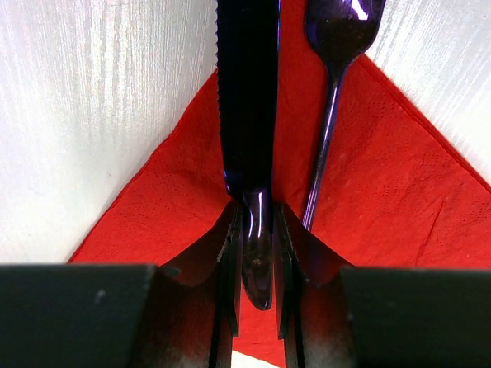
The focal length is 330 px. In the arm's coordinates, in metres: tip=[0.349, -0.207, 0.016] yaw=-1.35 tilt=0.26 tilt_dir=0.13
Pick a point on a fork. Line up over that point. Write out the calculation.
Fork: at (345, 5)
Spot straight below the gripper: (257, 211)
Offset right in the picture: about 0.027 m
Offset up in the picture: about 0.086 m
Picture right, in the arm's axes = (cos(yaw), sin(yaw)) = (cos(-1.35), sin(-1.35)) = (0.219, -0.976)
Picture up, in the arm's axes = (-sin(yaw), cos(yaw)) = (0.976, 0.219)
Move = offset right * picture right + offset up * picture up = 0.027 * (0.219, -0.976) + 0.086 * (0.976, 0.219) = (0.090, -0.008) m
Goal = tip + move = (0.349, -0.207) + (0.090, -0.008) = (0.439, -0.215) m
Distance to move = sqrt(0.090^2 + (-0.008)^2) = 0.090 m
Lined up already (within 0.02 m)? 0.090 >= 0.02, so no
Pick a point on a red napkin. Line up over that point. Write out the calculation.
Red napkin: at (404, 203)
Spot straight below the gripper: (257, 211)
Offset right in the picture: about 0.069 m
Offset up in the picture: about 0.003 m
Picture right, in the arm's axes = (cos(yaw), sin(yaw)) = (cos(-1.35), sin(-1.35)) = (0.219, -0.976)
Picture up, in the arm's axes = (-sin(yaw), cos(yaw)) = (0.976, 0.219)
Move = offset right * picture right + offset up * picture up = 0.069 * (0.219, -0.976) + 0.003 * (0.976, 0.219) = (0.018, -0.067) m
Goal = tip + move = (0.349, -0.207) + (0.018, -0.067) = (0.367, -0.274) m
Distance to move = sqrt(0.018^2 + (-0.067)^2) = 0.069 m
Lined up already (within 0.02 m)? 0.069 >= 0.02, so no
